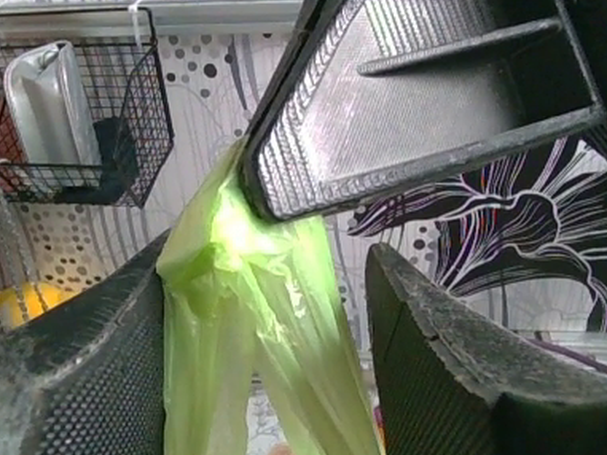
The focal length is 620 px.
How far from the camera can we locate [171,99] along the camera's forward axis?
2.280 feet

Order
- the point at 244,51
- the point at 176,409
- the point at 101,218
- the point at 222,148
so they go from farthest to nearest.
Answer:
1. the point at 101,218
2. the point at 222,148
3. the point at 244,51
4. the point at 176,409

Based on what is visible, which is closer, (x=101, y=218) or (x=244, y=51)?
(x=244, y=51)

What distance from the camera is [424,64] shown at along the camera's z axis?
11.6 cm

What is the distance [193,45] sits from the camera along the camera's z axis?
2.138 ft

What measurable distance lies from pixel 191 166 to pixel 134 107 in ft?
0.39

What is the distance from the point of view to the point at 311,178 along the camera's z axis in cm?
10.5

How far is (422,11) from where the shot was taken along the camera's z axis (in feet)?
0.38

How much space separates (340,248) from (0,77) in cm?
45.2

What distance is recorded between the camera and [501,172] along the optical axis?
0.72 meters

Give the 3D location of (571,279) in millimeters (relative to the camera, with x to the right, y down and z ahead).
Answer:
(341, 65, 805)

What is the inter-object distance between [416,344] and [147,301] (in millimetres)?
45

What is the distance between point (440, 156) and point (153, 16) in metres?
0.57

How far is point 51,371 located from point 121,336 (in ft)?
0.07

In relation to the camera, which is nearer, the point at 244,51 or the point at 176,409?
the point at 176,409

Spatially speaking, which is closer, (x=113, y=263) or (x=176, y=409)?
(x=176, y=409)

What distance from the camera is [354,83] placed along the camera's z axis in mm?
109

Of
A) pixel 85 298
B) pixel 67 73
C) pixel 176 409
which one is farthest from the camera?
pixel 67 73

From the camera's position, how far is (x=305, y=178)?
0.10m

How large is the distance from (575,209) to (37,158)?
59.6 centimetres

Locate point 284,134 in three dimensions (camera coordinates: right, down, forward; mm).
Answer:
(-3, -16, 104)

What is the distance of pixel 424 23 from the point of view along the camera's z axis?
116 millimetres

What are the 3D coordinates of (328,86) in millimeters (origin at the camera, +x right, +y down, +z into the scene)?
(4, -25, 107)
